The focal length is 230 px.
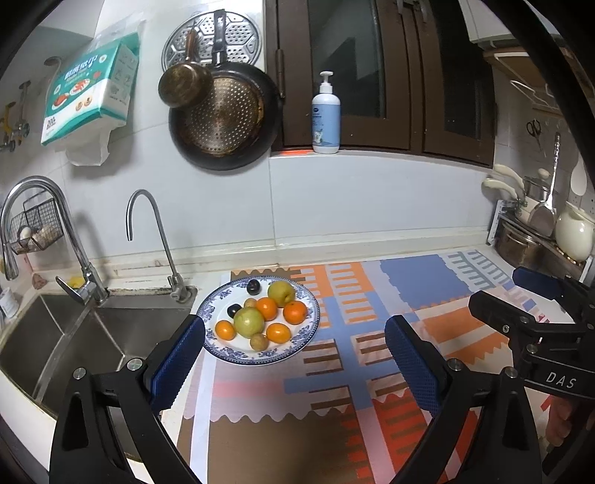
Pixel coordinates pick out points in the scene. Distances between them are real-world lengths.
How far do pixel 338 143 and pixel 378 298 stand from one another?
1.085ft

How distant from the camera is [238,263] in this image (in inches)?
20.59

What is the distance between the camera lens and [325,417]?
0.226 metres

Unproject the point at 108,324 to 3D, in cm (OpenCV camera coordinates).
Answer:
(-42.9, 16.5, 37.7)

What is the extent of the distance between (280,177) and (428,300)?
15.40 inches

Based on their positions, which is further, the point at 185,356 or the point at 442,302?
the point at 442,302

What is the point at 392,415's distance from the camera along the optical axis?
0.703 ft

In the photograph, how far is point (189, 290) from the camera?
477 mm

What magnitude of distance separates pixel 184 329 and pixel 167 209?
1.491 ft

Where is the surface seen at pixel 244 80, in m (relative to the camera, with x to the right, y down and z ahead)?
(-0.088, -0.300, 0.309)

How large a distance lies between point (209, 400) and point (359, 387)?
0.201 m

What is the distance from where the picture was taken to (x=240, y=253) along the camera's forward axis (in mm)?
513

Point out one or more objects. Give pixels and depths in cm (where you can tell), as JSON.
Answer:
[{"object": "steel sink", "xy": [60, 335]}, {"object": "blue-patterned plate", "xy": [219, 303], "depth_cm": 40.9}, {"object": "pump bottle", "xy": [326, 115], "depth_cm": 40.0}, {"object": "kettle", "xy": [573, 234]}]

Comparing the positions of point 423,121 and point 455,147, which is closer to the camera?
point 423,121

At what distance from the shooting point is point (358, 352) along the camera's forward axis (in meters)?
0.312

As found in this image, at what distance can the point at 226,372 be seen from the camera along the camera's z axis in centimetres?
28.7

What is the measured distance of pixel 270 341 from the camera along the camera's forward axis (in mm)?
332

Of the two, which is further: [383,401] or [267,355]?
[267,355]
